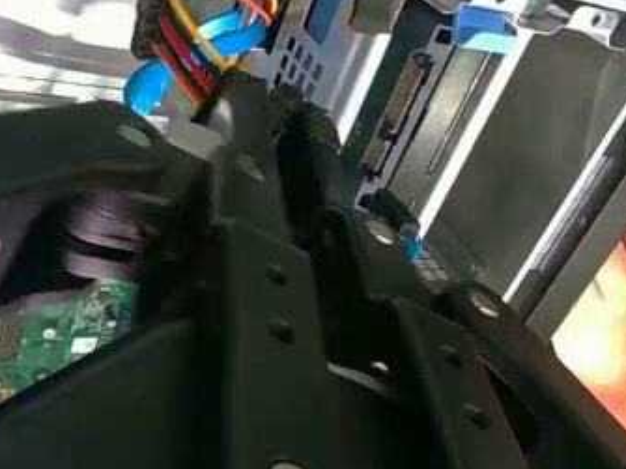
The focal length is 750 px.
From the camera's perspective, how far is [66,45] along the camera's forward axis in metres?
0.312

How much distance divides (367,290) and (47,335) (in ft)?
1.058

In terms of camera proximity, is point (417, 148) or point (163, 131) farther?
point (417, 148)

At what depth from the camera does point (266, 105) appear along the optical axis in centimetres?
14.5

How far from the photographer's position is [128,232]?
0.107 metres

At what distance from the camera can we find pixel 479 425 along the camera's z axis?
0.294 ft

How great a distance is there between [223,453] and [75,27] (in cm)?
28.4

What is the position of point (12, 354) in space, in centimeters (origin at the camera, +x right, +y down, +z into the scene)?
(-16.2, 6.5, 38.8)

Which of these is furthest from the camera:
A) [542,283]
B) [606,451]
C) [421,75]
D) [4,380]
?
[4,380]

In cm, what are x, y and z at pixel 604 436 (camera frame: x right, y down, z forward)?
(3.8, 2.6, 10.5)

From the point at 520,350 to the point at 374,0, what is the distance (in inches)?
3.27

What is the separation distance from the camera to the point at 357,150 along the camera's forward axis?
217 millimetres

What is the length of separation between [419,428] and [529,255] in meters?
0.179

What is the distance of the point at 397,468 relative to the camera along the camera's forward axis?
0.276ft

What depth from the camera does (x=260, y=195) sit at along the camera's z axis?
113mm

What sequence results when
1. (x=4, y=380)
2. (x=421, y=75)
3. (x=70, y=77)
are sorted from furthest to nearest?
(x=4, y=380) → (x=70, y=77) → (x=421, y=75)

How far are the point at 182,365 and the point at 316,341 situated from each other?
15 millimetres

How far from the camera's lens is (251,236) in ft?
0.317

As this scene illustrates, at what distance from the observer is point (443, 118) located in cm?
21.8

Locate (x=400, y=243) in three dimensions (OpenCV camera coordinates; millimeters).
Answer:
(15, 1, 131)

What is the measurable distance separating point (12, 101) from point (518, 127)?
0.706 ft

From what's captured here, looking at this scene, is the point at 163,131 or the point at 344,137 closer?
the point at 163,131

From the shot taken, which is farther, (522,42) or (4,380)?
(4,380)
